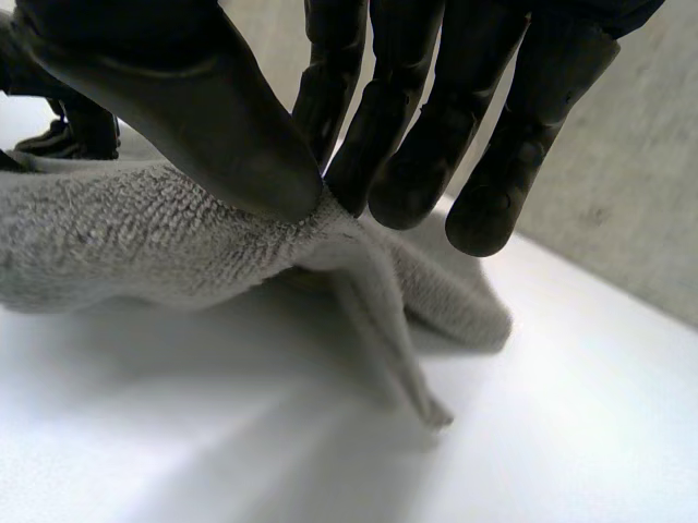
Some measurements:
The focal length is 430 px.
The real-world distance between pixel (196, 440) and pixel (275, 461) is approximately 1.5 in.
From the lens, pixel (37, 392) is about 7.6 in away.
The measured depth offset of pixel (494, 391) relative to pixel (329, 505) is 4.2 in.
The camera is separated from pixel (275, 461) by 7.8 in.
